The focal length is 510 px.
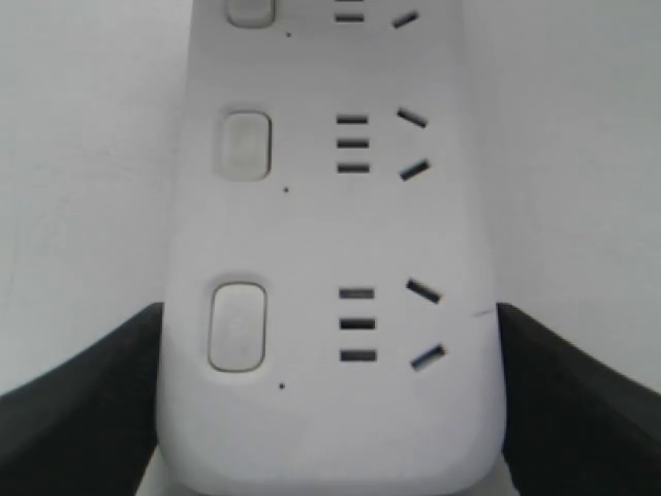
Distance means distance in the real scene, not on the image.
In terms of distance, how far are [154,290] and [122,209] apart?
0.03 metres

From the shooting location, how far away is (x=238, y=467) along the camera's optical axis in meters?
0.10

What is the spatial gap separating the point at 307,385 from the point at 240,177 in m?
0.05

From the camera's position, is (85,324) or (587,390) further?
(85,324)

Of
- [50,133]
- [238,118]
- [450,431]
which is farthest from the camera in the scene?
[50,133]

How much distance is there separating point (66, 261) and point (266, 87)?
70 millimetres

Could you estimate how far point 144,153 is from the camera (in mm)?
145

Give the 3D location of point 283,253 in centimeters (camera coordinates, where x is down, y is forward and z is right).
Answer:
(0.6, 11.2, -1.0)

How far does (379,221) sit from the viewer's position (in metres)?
0.12

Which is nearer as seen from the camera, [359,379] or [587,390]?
[587,390]

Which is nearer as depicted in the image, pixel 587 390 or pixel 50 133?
pixel 587 390

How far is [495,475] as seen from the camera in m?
0.12

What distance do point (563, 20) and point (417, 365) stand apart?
0.13 meters

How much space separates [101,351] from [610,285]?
0.420 feet

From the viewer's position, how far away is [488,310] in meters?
0.11

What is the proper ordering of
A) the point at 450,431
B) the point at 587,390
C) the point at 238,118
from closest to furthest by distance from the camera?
1. the point at 587,390
2. the point at 450,431
3. the point at 238,118

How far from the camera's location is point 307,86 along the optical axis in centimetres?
12.8

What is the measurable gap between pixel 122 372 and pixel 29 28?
122mm

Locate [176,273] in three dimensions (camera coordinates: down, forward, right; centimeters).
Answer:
(1.1, 11.2, -3.4)

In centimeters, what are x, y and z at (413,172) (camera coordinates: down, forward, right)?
(-1.3, 12.1, 2.0)

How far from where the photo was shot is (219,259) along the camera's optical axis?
0.11 metres

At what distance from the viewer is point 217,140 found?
0.12 meters

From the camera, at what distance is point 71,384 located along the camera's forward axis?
8.0cm
